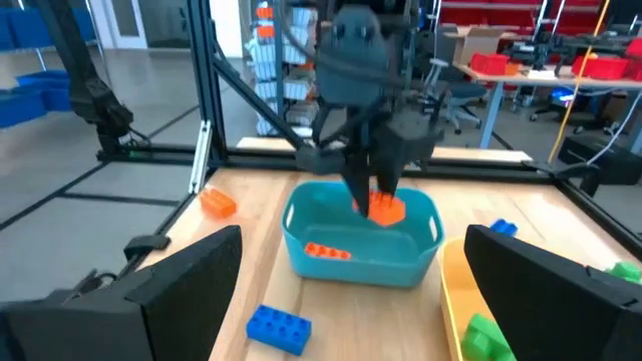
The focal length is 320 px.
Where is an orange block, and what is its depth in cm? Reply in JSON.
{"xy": [217, 204], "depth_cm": 54.5}
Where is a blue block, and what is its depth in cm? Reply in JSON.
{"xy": [277, 329], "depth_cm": 33.2}
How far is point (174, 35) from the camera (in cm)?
505.8
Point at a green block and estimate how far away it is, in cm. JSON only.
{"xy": [485, 345], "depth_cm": 31.2}
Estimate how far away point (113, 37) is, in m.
4.788
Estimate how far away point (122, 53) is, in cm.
536.2
